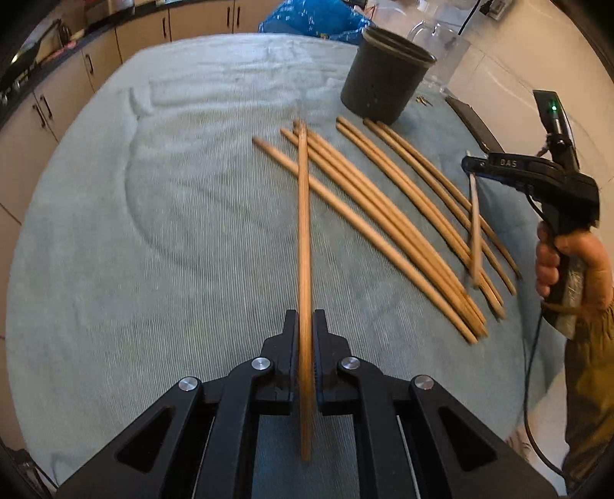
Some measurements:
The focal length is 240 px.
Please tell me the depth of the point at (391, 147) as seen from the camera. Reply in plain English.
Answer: It's about 21.4 cm away.
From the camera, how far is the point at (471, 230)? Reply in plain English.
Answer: Estimated at 18.9 cm.
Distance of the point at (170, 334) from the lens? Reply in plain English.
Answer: Estimated at 11.4 cm.
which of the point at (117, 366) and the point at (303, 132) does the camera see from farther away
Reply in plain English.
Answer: the point at (303, 132)
